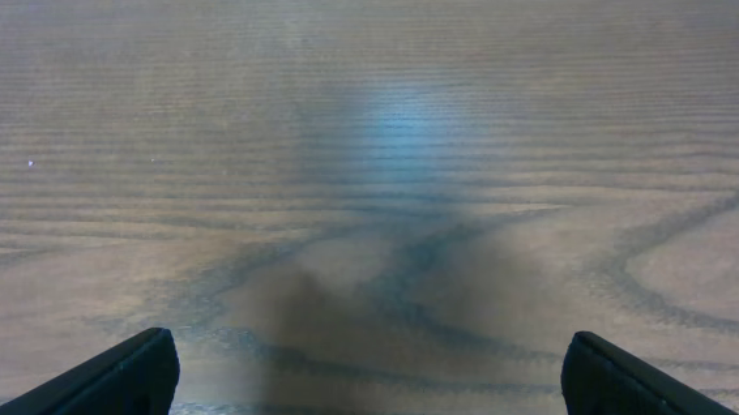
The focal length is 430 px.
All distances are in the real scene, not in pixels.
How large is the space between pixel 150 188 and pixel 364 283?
0.395 ft

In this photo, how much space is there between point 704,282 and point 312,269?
0.632 ft

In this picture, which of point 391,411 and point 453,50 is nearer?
point 391,411

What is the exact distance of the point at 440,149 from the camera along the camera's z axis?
233 millimetres

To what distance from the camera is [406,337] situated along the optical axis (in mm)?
194

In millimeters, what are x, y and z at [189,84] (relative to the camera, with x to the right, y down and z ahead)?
(-104, -71, 242)

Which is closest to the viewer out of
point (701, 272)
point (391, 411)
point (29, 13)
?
point (391, 411)

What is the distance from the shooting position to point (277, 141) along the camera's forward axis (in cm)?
23.0

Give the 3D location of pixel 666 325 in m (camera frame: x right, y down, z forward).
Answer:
(0.140, 0.056, 0.200)

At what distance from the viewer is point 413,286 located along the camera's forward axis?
202 millimetres

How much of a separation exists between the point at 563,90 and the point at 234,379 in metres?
0.24

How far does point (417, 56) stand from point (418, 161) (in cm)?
7.3

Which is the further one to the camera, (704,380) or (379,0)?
(379,0)

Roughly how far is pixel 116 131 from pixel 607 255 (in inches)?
10.48

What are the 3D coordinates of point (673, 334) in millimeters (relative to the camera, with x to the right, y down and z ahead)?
(142, 60, 198)

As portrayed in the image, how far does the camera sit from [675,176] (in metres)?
0.23

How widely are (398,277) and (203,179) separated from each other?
0.369 feet

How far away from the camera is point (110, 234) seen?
8.11 inches

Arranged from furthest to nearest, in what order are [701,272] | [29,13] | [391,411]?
[29,13], [701,272], [391,411]

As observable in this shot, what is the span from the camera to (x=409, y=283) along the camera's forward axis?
0.20m

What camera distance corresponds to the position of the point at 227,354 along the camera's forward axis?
187mm

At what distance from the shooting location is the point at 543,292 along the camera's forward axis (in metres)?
0.20

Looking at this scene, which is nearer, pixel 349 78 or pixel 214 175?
pixel 214 175
